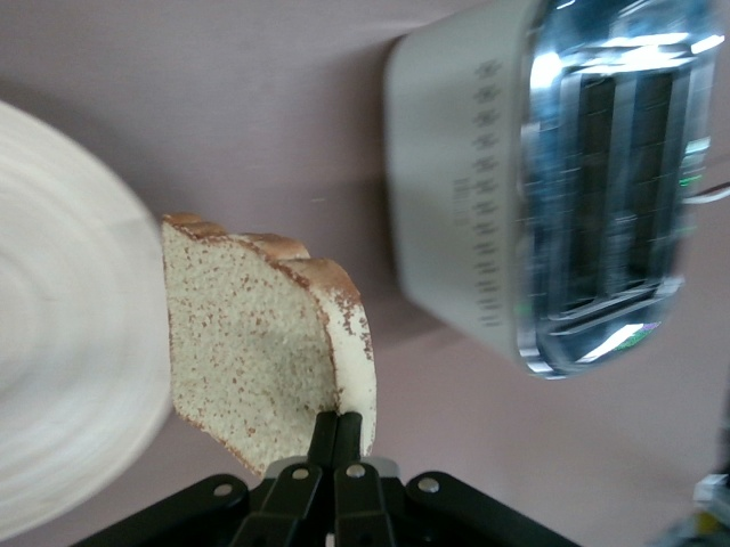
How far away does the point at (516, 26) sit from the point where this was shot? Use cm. 22.4
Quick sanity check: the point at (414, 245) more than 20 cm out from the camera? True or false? True.
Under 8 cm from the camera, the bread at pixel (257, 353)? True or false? False.
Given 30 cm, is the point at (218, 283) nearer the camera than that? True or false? True.
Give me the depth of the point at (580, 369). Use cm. 29.9
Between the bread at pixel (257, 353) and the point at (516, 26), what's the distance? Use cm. 20.5
